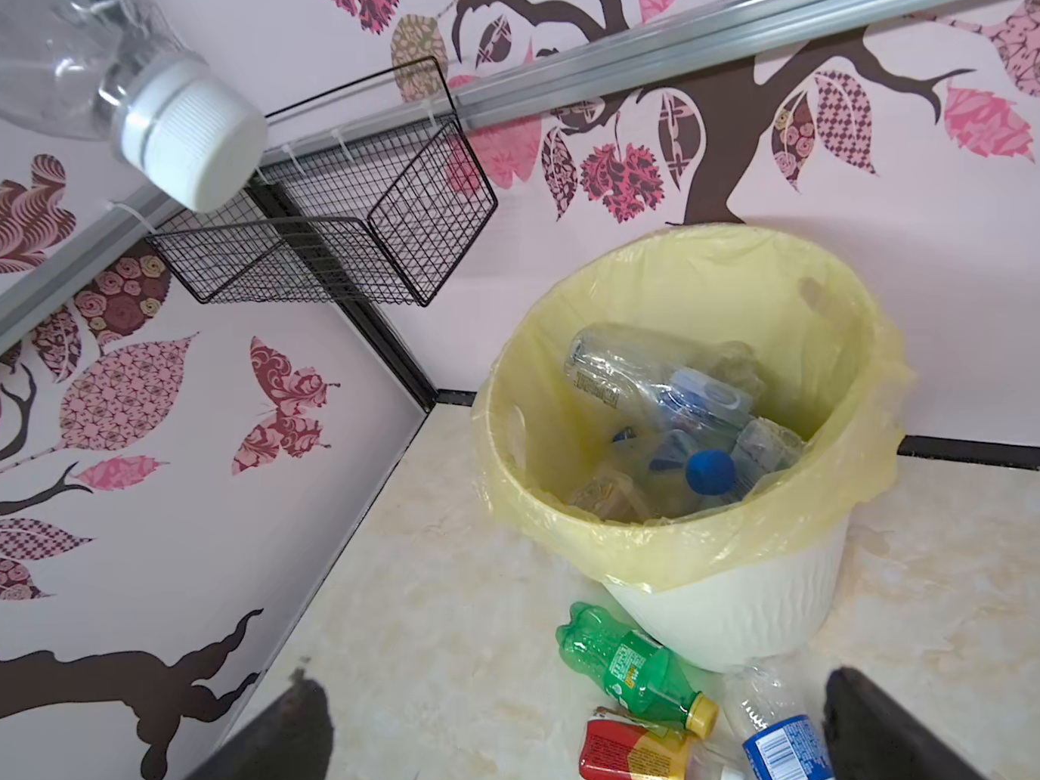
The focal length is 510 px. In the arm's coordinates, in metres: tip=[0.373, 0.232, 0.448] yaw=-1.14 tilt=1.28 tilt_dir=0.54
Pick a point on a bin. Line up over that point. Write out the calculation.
Bin: at (735, 606)
Spot straight below the gripper: below the picture
Gap right in the picture ≈ 0.025 m
Gap up in the picture ≈ 0.127 m
Picture right, in the arm's axes = (cos(yaw), sin(yaw)) = (cos(-1.14), sin(-1.14)) = (0.418, -0.909)
Picture up, in the arm's axes = (-sin(yaw), cos(yaw)) = (0.909, 0.418)
Move = gap right * picture right + gap up * picture up = 0.025 * (0.418, -0.909) + 0.127 * (0.909, 0.418) = (0.126, 0.030) m
New position = tip + move = (0.373, 0.232) + (0.126, 0.030) = (0.499, 0.262) m
Length of the move = sqrt(0.126^2 + 0.030^2) = 0.130 m
Lined up to begin with (within 0.02 m)? 0.130 >= 0.02, so no
